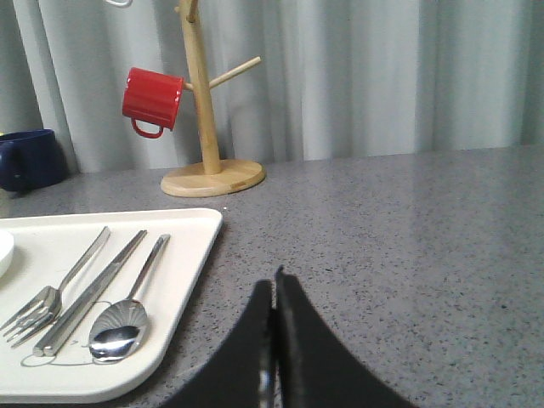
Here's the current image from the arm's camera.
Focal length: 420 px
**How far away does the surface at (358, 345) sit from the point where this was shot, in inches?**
I'd estimate 10.3in.

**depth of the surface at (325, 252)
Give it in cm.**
It's roughly 37.9cm from the lens.

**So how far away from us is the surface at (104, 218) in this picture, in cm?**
Looks like 48.0cm.

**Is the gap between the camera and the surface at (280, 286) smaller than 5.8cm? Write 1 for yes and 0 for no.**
0

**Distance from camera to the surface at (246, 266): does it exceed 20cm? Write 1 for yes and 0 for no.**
1

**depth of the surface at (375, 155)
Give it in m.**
Roughly 0.670m from the viewpoint.

